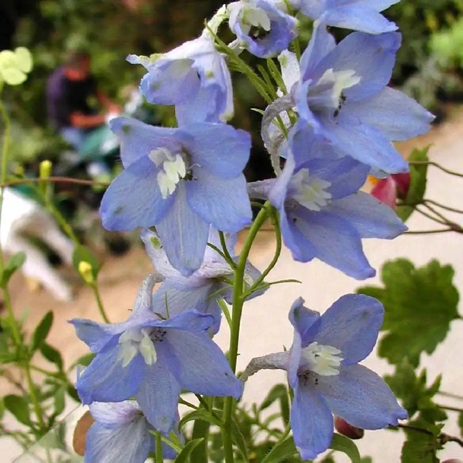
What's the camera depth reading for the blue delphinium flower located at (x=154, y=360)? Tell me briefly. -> Estimated at 22.1 cm.
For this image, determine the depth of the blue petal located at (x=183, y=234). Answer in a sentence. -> It's 22.0 cm away.
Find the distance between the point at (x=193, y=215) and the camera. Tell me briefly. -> About 22.0 cm from the camera.
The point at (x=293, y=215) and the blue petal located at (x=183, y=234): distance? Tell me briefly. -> Looks like 2.7 cm.
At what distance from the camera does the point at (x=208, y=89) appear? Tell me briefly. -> 20.9 cm or so.
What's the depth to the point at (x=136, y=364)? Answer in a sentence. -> Its depth is about 22.4 cm.
